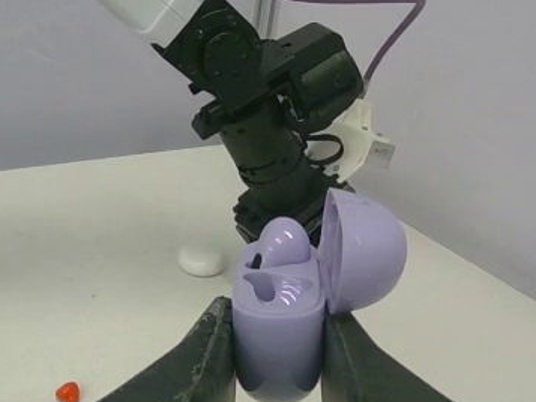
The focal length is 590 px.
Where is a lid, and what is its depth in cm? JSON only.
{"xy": [362, 237], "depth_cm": 12.2}
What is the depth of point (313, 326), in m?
0.122
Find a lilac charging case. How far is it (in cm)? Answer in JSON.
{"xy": [299, 282], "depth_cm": 13.0}
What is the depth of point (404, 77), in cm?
76.8
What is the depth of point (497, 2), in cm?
65.4
